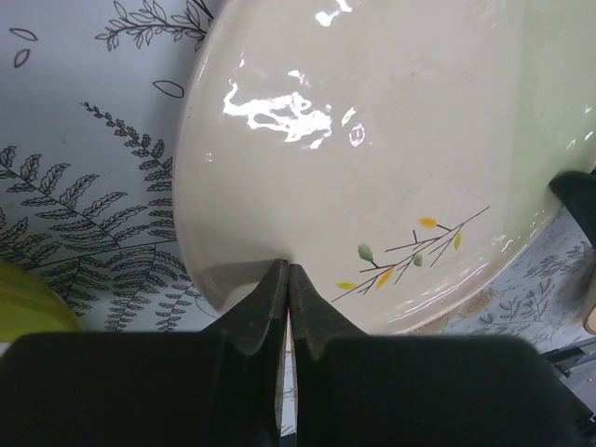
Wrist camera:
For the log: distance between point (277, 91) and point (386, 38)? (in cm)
3.9 cm

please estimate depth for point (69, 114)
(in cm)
9.6 cm

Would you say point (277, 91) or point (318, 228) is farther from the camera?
point (318, 228)

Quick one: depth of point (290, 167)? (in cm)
12.8 cm

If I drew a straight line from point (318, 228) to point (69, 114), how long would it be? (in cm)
9.4 cm

